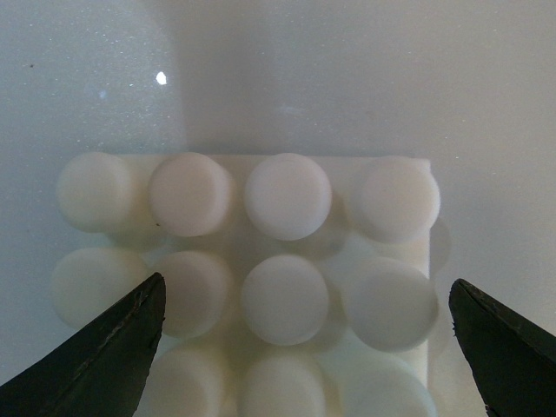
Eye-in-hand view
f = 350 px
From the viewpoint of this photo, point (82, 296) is 10.5 centimetres away.
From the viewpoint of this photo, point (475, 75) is 12.6 centimetres away.
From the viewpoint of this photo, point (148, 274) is 10.6 centimetres away.
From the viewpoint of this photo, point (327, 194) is 10.1 centimetres away.
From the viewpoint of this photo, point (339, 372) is 10.9 centimetres away.
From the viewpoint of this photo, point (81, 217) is 10.7 centimetres away.
